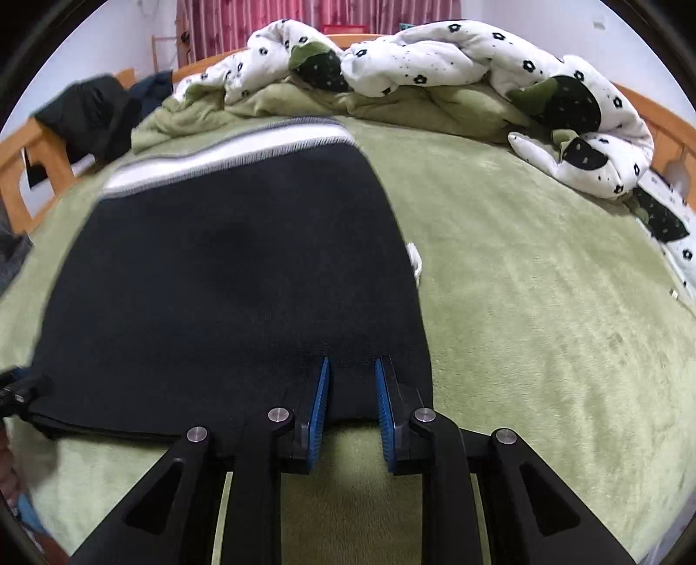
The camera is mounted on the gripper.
Query: Find the green bed. Give the pixel, then the depth in cm.
Result: [544, 313], 17 centimetres
